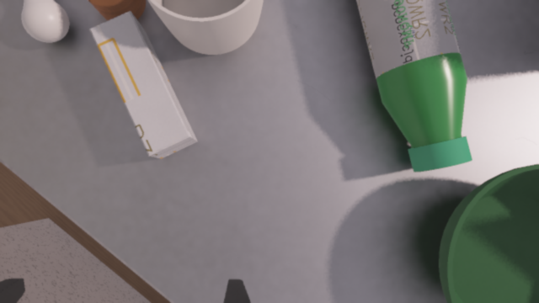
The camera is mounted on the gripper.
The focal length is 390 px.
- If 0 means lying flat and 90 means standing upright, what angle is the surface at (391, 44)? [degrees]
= 50
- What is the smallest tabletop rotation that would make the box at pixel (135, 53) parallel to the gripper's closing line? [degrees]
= 64
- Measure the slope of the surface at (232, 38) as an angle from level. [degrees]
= 87
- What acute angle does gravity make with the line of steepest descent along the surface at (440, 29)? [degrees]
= 73
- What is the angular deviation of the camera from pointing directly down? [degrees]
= 4
